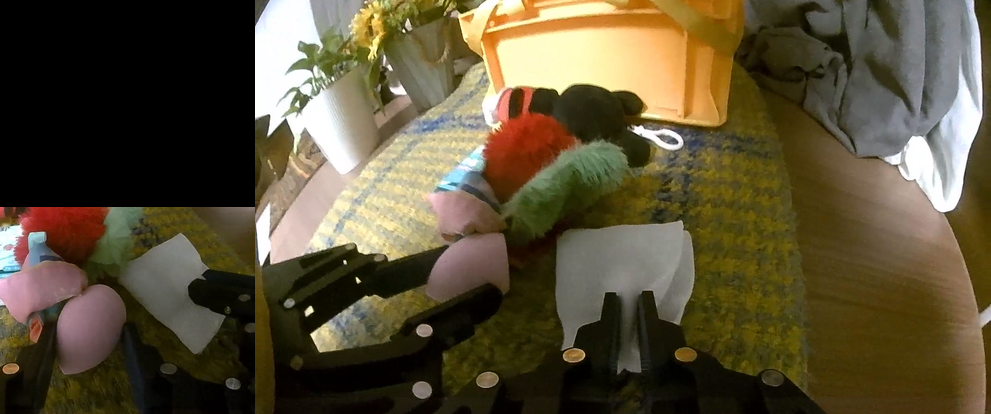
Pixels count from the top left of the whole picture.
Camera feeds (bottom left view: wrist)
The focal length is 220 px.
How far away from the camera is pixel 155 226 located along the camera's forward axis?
0.745ft

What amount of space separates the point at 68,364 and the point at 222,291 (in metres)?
0.097

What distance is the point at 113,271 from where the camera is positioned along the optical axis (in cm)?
14.2

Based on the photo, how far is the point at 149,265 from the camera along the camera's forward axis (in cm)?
17.1

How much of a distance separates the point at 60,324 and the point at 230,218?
284 millimetres

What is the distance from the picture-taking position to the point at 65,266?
0.380 ft

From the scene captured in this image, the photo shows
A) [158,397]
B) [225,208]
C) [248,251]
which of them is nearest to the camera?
[158,397]

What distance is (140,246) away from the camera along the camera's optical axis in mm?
204

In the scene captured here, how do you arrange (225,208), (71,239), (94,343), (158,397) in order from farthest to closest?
1. (225,208)
2. (71,239)
3. (94,343)
4. (158,397)

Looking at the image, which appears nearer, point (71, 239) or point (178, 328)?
point (71, 239)

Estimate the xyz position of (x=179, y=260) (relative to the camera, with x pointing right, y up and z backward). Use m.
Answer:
(0.043, 0.039, -0.174)

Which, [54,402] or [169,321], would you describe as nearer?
[54,402]

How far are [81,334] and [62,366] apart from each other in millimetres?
21

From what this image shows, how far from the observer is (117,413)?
4.80 inches

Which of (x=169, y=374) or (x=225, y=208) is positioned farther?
(x=225, y=208)

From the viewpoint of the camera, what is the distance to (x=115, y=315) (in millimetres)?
114

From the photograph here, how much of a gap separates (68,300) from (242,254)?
20.7 centimetres

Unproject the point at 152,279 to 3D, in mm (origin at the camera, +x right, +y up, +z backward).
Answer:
(19, 23, -166)

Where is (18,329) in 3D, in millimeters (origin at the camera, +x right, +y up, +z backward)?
(-75, -15, -141)

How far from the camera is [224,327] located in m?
0.164

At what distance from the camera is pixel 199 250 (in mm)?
211

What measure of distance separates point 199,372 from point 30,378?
110mm
